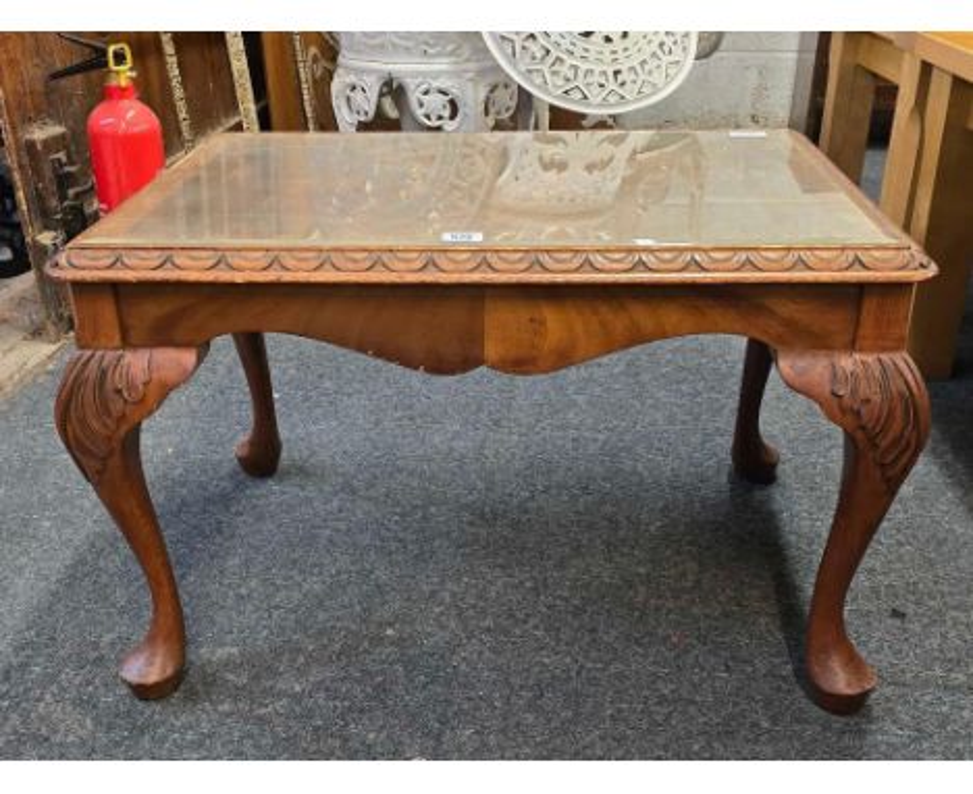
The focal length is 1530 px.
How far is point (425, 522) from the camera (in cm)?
180.7
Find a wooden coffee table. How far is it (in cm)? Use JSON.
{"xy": [500, 300], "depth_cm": 136.1}
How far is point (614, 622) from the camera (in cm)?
161.9
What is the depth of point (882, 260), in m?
1.330
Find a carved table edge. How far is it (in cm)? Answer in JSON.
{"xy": [497, 265], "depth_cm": 133.7}
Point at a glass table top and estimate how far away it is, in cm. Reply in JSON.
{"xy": [502, 194], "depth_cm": 149.8}
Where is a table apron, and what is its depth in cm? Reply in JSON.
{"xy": [495, 321], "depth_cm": 137.1}
